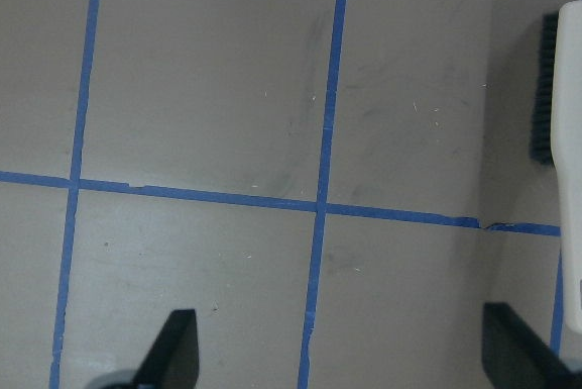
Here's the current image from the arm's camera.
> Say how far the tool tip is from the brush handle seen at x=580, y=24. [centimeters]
36.8
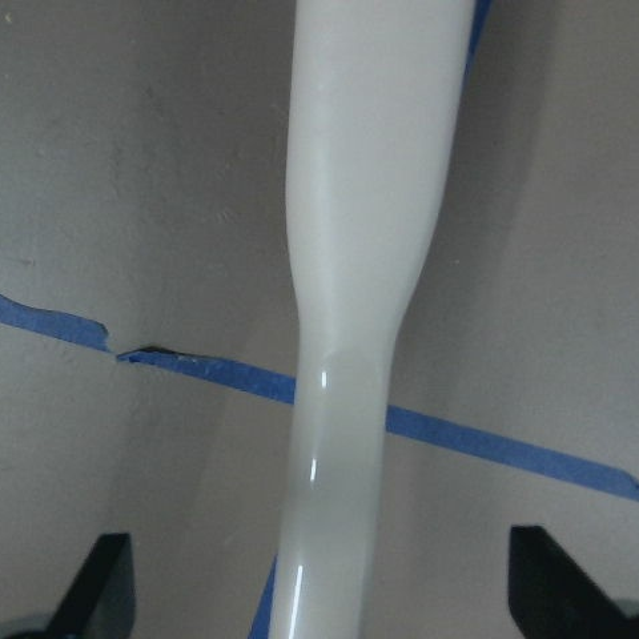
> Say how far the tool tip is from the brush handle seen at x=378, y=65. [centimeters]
11.8
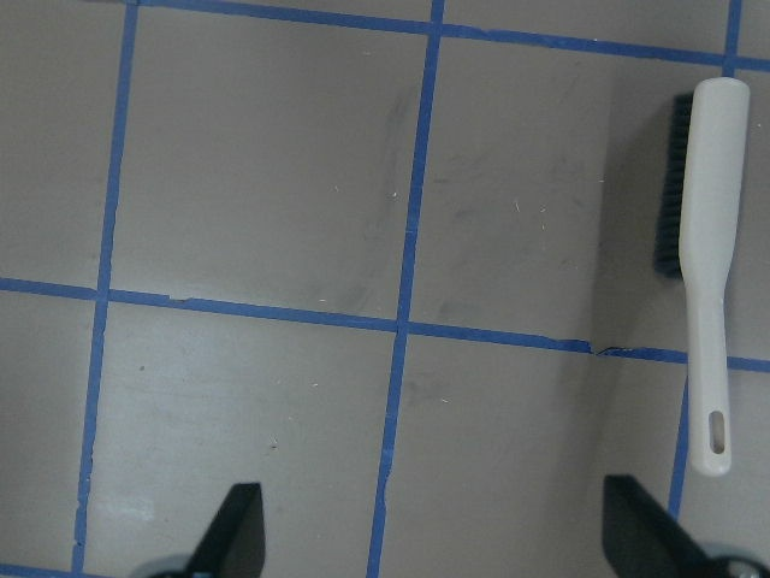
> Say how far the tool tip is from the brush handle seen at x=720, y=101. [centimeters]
37.4
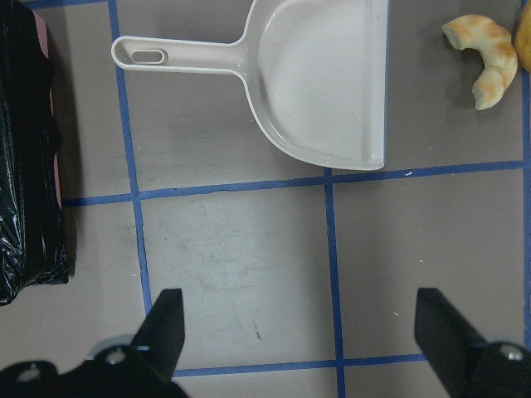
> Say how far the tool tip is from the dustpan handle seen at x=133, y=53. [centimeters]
32.0
